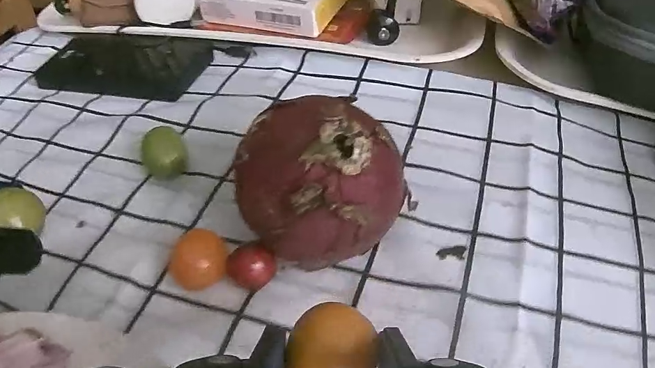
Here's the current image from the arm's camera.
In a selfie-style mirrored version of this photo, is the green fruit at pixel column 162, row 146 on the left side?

no

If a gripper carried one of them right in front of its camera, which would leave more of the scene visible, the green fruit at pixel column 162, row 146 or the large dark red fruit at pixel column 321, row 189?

the green fruit

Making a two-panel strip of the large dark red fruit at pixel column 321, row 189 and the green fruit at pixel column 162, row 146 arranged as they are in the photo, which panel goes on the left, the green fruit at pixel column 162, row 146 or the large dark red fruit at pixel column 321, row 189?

the green fruit

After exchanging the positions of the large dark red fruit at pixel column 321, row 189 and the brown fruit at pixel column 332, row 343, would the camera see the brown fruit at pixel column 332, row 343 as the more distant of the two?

yes

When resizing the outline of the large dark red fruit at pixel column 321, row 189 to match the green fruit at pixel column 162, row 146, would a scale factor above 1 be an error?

yes

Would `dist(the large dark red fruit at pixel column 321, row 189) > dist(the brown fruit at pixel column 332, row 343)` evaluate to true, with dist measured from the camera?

yes

